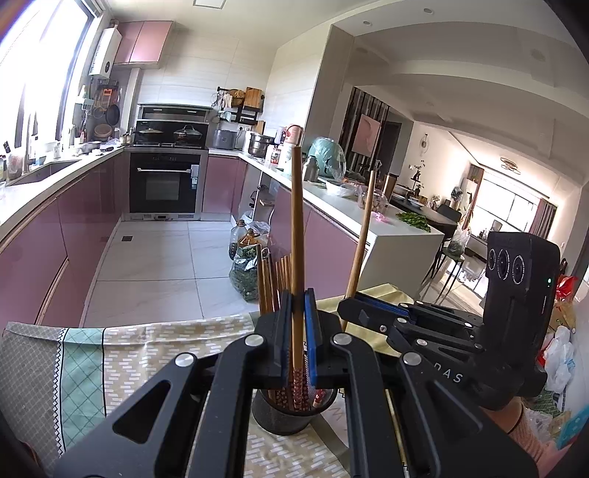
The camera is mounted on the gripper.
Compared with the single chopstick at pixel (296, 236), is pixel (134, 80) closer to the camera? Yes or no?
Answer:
no
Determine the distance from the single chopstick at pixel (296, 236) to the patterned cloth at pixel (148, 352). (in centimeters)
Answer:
31.4 cm
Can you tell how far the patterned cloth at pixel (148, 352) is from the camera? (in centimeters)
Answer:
25.4 cm
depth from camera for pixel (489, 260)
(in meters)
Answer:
0.139 m
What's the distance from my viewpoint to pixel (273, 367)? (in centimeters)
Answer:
6.9 cm
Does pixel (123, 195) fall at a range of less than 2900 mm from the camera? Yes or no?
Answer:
yes
